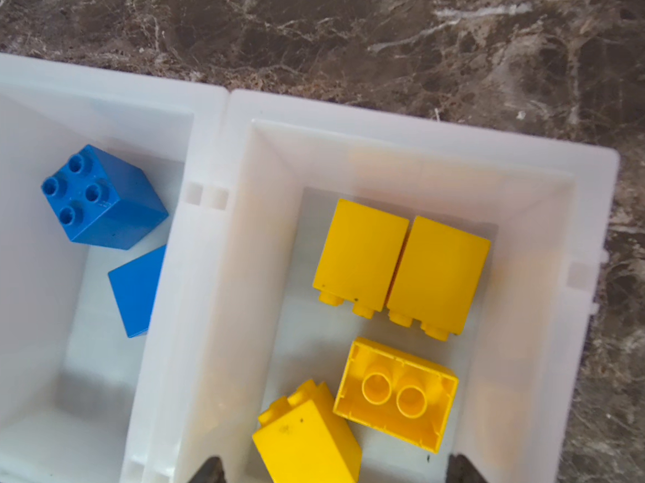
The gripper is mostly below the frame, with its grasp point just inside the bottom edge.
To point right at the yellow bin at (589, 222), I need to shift three inches right and two inches up.
